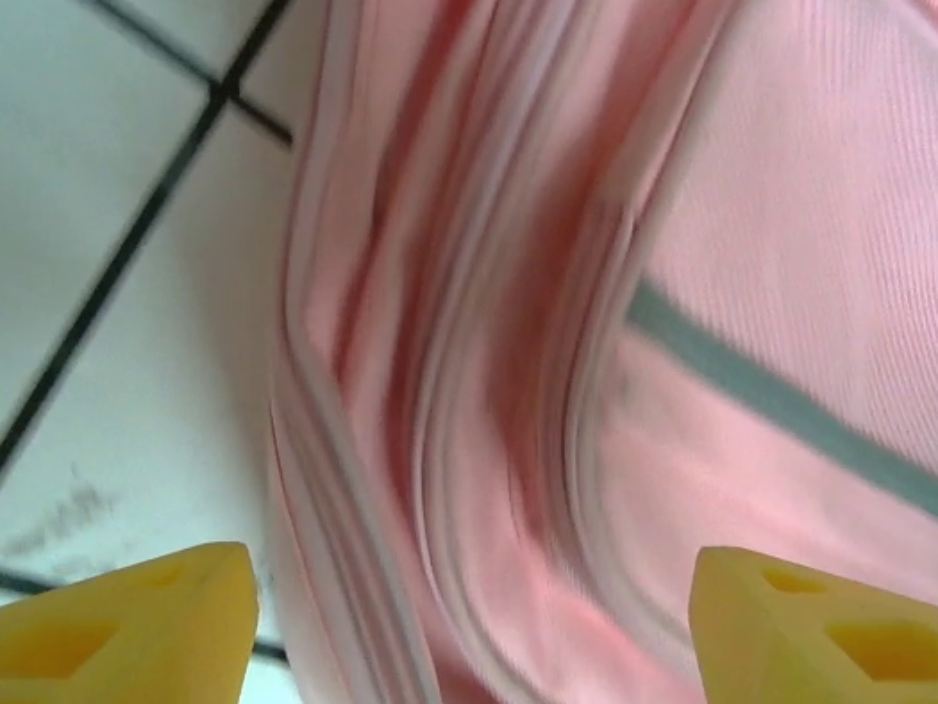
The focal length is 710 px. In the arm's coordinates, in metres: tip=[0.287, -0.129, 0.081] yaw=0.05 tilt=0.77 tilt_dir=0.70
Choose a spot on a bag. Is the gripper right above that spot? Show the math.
Bag: at (510, 404)
Going straight down, the gripper lands at: (318, 499)
Offset right in the image ≈ 0.036 m
Offset up in the image ≈ 0.016 m
Image right, in the arm's axes = (cos(yaw), sin(yaw)) = (cos(0.05), sin(0.05)) = (0.999, 0.050)
Image up, in the arm's axes = (-sin(yaw), cos(yaw)) = (-0.050, 0.999)
Move = offset right * image right + offset up * image up = 0.036 * (0.999, 0.050) + 0.016 * (-0.050, 0.999) = (0.035, 0.018) m
Goal = tip + move = (0.287, -0.129) + (0.035, 0.018) = (0.322, -0.111) m
Length of the move = sqrt(0.035^2 + 0.018^2) = 0.039 m
Lined up (within 0.02 m)? 0.039 >= 0.02, so no
